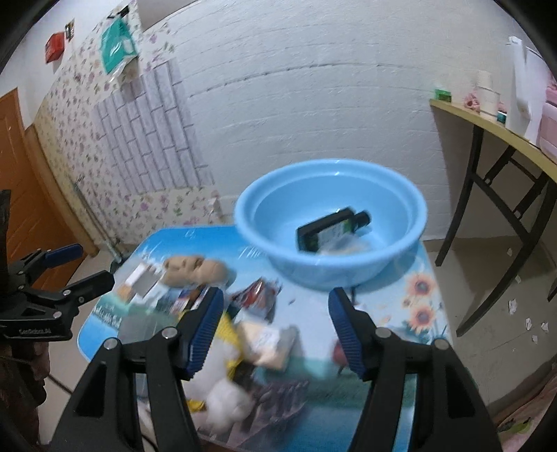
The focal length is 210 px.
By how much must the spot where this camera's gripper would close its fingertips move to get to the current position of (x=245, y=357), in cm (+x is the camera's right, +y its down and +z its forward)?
(-3.1, 8.7, 5.8)

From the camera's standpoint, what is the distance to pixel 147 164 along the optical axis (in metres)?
0.864

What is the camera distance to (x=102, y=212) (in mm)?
1175

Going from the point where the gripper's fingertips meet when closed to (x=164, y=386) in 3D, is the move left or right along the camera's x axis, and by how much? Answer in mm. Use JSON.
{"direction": "left", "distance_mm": 34}

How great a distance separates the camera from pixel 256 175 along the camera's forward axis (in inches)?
32.39

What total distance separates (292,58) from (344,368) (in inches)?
30.30

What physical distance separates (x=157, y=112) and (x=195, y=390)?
0.943 m

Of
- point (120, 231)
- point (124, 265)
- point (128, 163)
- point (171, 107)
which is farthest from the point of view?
point (120, 231)

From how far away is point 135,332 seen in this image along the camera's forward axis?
216 mm

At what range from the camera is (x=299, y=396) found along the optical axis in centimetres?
16.4

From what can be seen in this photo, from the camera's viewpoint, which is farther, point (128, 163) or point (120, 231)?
point (120, 231)

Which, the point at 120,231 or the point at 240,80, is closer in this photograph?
the point at 240,80

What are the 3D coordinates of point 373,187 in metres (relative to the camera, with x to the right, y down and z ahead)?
(0.160, -0.079, 0.319)

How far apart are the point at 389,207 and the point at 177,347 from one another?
0.319 meters

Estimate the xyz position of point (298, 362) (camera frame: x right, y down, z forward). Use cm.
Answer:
(2.3, 13.4, 19.5)

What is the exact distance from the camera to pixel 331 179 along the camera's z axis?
1.181 feet

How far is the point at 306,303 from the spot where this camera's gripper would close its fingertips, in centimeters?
13.8

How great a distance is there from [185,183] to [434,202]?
1120mm

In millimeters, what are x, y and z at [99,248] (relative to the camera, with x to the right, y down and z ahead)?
(-1661, 126, 1499)

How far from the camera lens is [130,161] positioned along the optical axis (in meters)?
0.860

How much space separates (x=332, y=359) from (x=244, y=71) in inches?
30.88

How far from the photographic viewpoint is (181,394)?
1.77 inches

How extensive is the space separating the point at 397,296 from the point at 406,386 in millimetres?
116

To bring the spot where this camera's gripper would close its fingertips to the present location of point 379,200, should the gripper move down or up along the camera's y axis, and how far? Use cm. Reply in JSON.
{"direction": "up", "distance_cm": 9.3}

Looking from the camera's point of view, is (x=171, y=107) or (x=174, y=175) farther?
(x=174, y=175)

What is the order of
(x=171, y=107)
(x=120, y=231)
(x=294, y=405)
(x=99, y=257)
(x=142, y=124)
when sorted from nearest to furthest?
(x=294, y=405) → (x=171, y=107) → (x=142, y=124) → (x=120, y=231) → (x=99, y=257)

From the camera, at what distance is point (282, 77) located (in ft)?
1.818
